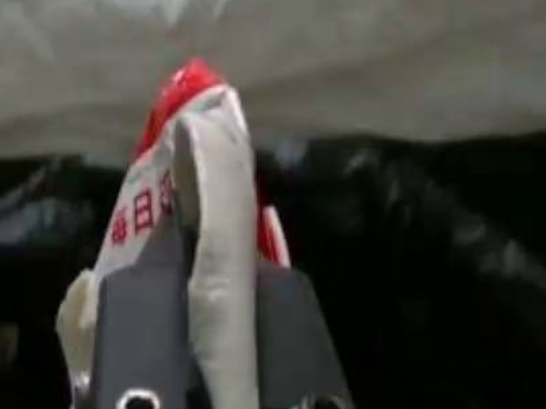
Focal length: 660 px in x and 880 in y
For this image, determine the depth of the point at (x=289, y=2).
52.6cm
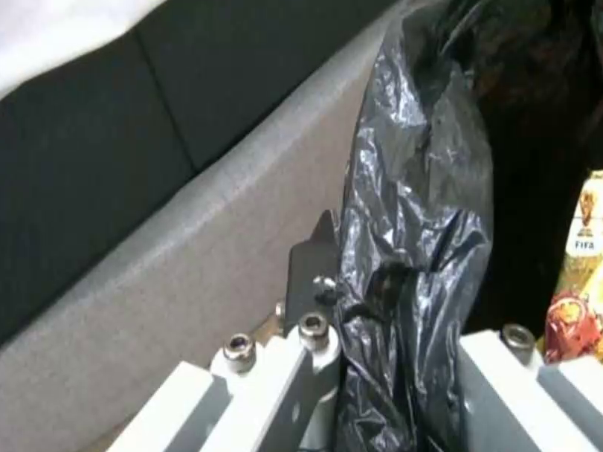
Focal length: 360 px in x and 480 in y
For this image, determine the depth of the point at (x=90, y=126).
25.6cm
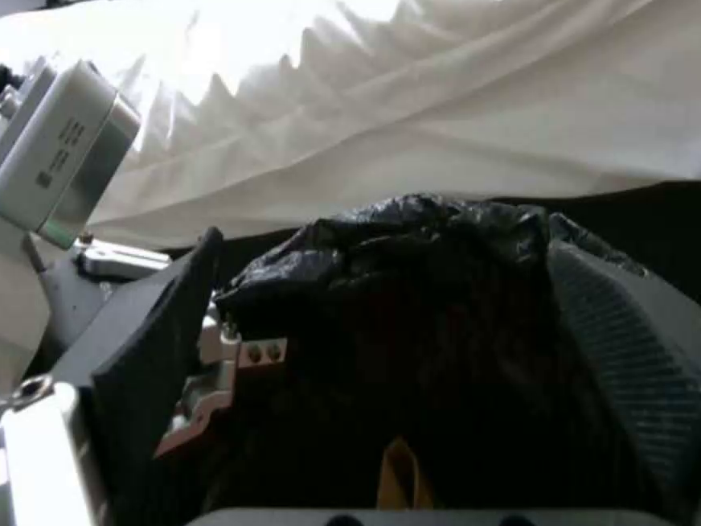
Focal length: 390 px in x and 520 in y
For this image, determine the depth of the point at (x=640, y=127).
33.2cm
